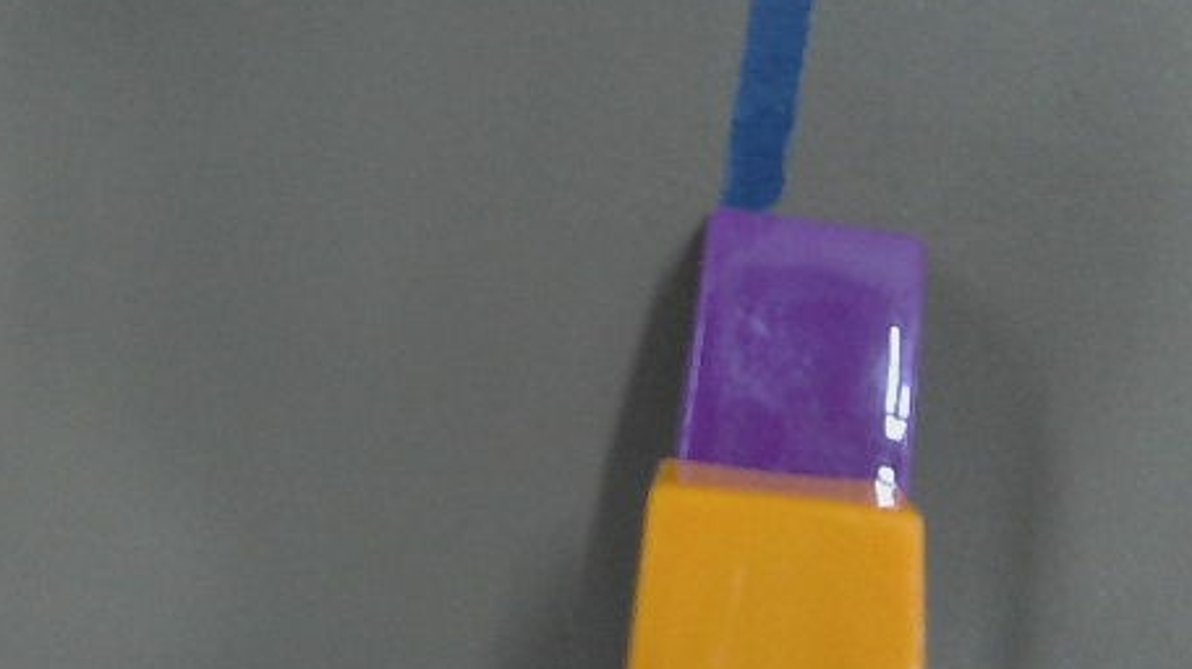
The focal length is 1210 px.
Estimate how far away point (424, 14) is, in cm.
19.7
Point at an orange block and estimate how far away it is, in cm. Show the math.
Position in the image: (775, 662)
Edges: (632, 632), (922, 639)
Span in the image = sqrt((922 - 632)^2 + (639 - 632)^2) = 290 px
Physical span ≈ 3.3 cm
Depth = focal length * physical span / span in the image = 1210 * 3.3 / 290 = 13.8 cm
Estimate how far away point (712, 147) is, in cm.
19.4
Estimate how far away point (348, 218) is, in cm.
19.7
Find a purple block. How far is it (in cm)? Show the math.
Position in the image: (809, 307)
Edges: (696, 333), (916, 363)
Span in the image = sqrt((916 - 696)^2 + (363 - 333)^2) = 222 px
Physical span ≈ 3.3 cm
Depth = focal length * physical span / span in the image = 1210 * 3.3 / 222 = 18.0 cm
